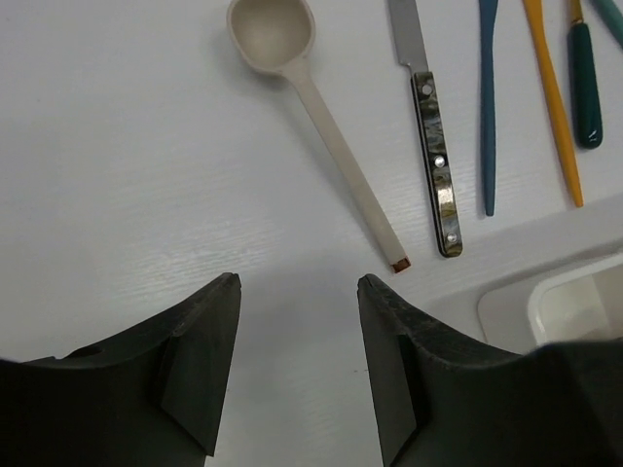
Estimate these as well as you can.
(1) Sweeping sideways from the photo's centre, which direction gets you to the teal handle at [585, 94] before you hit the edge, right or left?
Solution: right
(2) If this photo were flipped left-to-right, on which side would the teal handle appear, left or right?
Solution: left
